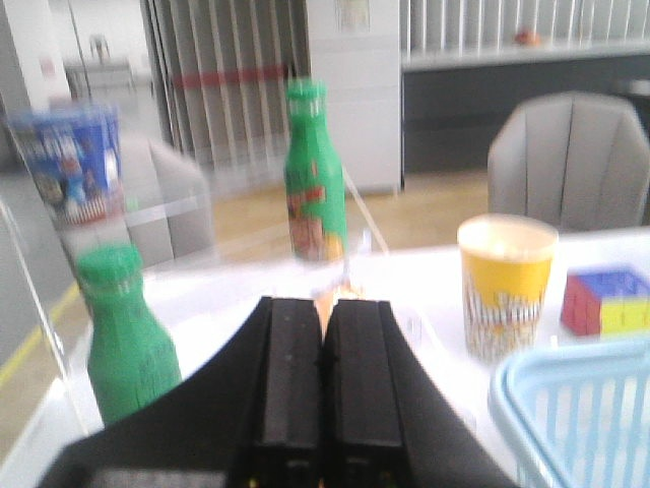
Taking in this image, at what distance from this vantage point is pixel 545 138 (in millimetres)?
1694

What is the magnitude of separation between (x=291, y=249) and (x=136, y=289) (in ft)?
0.73

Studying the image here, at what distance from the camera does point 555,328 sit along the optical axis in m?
0.73

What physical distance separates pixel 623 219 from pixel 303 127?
1474mm

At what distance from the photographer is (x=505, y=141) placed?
170.4 cm

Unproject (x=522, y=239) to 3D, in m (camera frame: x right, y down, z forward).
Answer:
(0.262, 0.024, 0.667)

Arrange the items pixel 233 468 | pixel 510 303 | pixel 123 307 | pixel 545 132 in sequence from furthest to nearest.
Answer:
pixel 545 132 → pixel 510 303 → pixel 123 307 → pixel 233 468

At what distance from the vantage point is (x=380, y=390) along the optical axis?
0.08 meters

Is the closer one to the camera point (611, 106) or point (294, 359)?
point (294, 359)

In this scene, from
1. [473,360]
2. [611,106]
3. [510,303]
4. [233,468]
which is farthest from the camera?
[611,106]

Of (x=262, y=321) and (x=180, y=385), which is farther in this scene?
(x=262, y=321)

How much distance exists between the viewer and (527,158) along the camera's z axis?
5.639 feet

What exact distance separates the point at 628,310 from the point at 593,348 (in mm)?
284

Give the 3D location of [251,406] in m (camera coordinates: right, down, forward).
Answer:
(-0.011, 0.028, 0.075)

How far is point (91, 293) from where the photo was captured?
0.35m

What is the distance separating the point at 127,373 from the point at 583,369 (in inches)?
13.99

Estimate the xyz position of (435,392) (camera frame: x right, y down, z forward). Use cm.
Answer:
(1.8, 2.8, 8.3)

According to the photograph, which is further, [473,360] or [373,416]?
[473,360]

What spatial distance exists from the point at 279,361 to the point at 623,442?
1.513 feet

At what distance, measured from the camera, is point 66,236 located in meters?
0.47

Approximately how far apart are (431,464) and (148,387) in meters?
0.35

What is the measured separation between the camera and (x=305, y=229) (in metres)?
0.54

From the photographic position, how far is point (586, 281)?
0.68 metres
